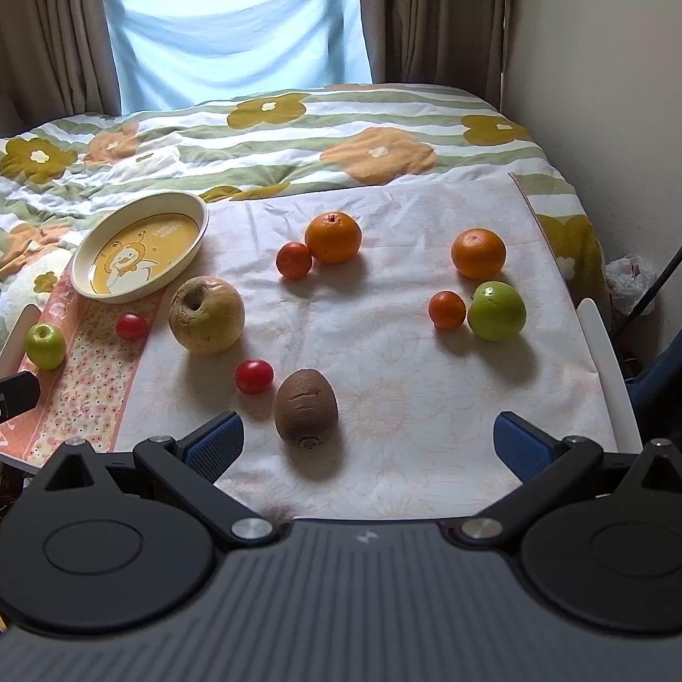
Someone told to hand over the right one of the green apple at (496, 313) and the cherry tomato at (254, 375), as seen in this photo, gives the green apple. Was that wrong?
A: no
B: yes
A
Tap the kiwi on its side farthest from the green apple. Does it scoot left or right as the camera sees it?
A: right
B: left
A
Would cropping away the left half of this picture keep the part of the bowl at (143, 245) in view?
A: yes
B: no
B
